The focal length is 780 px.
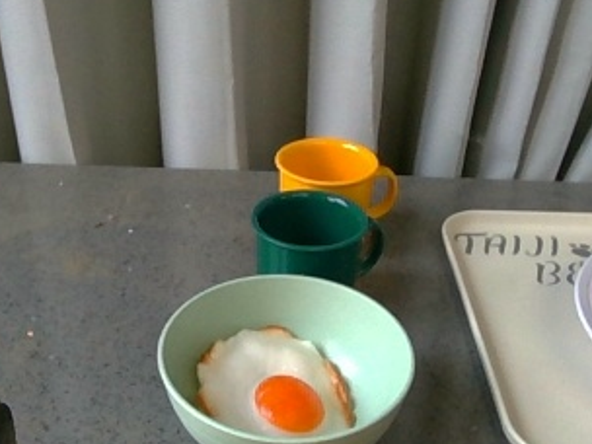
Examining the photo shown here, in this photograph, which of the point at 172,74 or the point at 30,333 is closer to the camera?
the point at 30,333

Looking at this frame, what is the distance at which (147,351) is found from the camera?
1.531 feet

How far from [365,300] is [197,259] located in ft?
0.562

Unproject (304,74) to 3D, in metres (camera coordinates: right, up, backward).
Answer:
(0.007, 0.126, -0.681)

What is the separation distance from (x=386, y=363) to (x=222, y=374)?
0.086 meters

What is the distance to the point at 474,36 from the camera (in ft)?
2.050

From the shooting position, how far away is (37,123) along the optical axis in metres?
0.669

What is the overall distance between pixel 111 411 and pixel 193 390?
5.6 centimetres

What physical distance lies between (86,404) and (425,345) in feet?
0.679

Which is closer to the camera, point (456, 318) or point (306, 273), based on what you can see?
point (306, 273)

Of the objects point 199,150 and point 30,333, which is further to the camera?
point 199,150

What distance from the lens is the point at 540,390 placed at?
1.477ft

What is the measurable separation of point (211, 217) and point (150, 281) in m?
0.099

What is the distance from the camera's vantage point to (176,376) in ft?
1.265

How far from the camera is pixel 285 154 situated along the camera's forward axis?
58.2 cm

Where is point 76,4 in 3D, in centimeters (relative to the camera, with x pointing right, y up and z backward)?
(-17.6, 17.4, -62.2)

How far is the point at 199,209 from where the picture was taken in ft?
2.062

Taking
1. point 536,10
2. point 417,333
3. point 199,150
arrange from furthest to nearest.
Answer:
1. point 199,150
2. point 536,10
3. point 417,333

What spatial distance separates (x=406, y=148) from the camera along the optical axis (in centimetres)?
71.1

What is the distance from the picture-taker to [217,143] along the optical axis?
677mm

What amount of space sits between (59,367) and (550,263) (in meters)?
0.351

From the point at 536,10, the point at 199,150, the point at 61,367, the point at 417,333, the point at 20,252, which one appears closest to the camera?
the point at 61,367

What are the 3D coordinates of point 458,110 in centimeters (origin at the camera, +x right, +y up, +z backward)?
(13.5, 9.3, -66.3)
